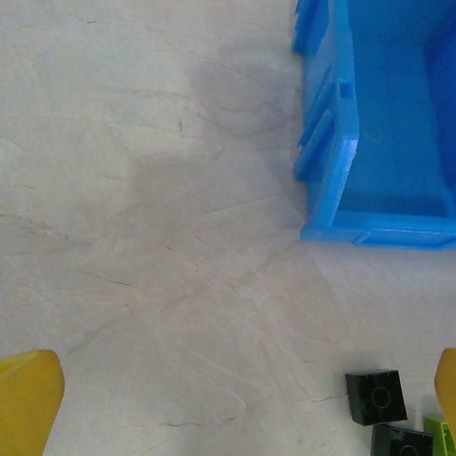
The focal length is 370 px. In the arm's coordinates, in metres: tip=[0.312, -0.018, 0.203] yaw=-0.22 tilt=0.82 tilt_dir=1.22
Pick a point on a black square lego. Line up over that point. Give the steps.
Black square lego: pixel (376, 401)
Going straight down, the gripper lands at: (210, 369)
Error right in the image ≈ 0.112 m
Error up in the image ≈ -0.022 m
Image right, in the arm's axes = (cos(yaw), sin(yaw)) = (cos(-0.22), sin(-0.22)) = (0.976, -0.218)
Image up, in the arm's axes = (-sin(yaw), cos(yaw)) = (0.218, 0.976)
Move = error right × image right + error up × image up = 0.112 × (0.976, -0.218) + (-0.022) × (0.218, 0.976) = (0.105, -0.046) m
Target = tip + move = (0.312, -0.018) + (0.105, -0.046) = (0.417, -0.064) m
Distance to move = √(0.105² + (-0.046)²) = 0.115 m
Already lined up (within 0.02 m)? 0.115 ≥ 0.02, so no
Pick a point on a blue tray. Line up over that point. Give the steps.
Blue tray: pixel (427, 142)
Going straight down, the gripper lands at: (210, 369)
Error right in the image ≈ 0.193 m
Error up in the image ≈ 0.194 m
Image right, in the arm's axes = (cos(yaw), sin(yaw)) = (cos(-0.22), sin(-0.22)) = (0.976, -0.218)
Image up, in the arm's axes = (-sin(yaw), cos(yaw)) = (0.218, 0.976)
Move = error right × image right + error up × image up = 0.193 × (0.976, -0.218) + 0.194 × (0.218, 0.976) = (0.231, 0.147) m
Target = tip + move = (0.312, -0.018) + (0.231, 0.147) = (0.543, 0.129) m
Distance to move = √(0.231² + 0.147²) = 0.274 m
Already lined up (within 0.02 m)? 0.274 ≥ 0.02, so no
